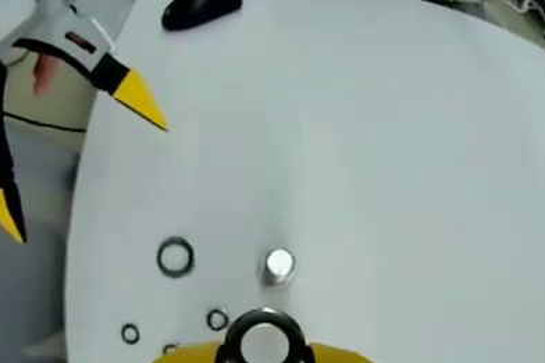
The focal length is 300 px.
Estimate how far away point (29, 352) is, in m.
0.206
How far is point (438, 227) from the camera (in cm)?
24.0
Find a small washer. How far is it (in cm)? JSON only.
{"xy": [174, 273], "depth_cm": 23.9}
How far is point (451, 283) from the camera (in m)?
0.225
